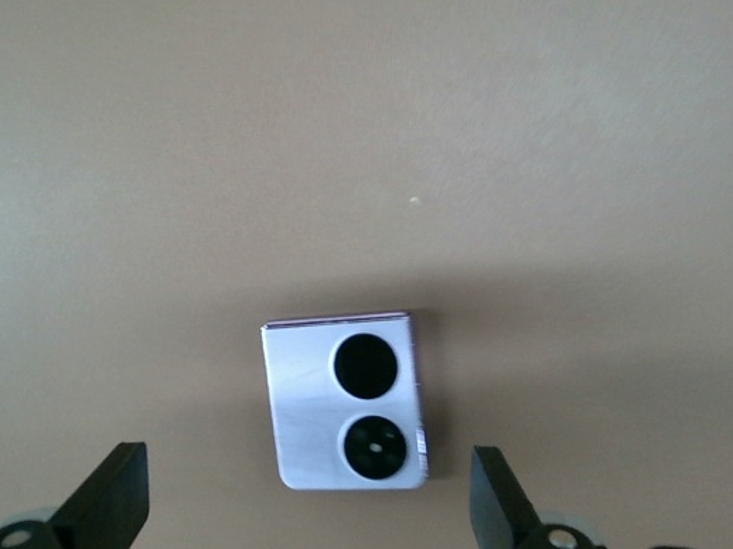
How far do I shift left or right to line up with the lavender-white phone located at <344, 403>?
Right by 0.4 inches.
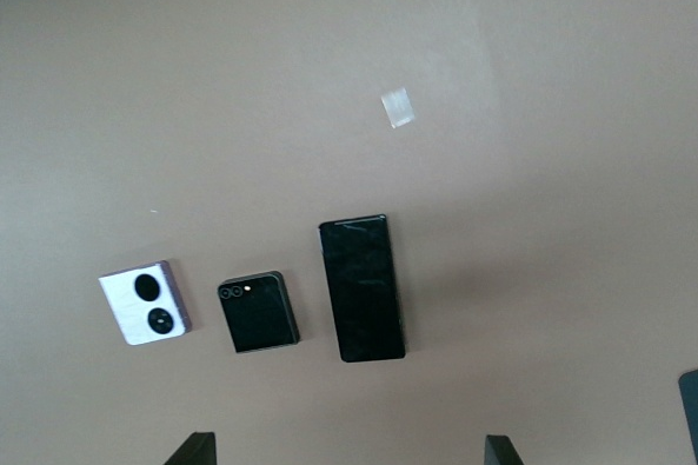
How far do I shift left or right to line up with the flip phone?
Left by 4.9 inches.
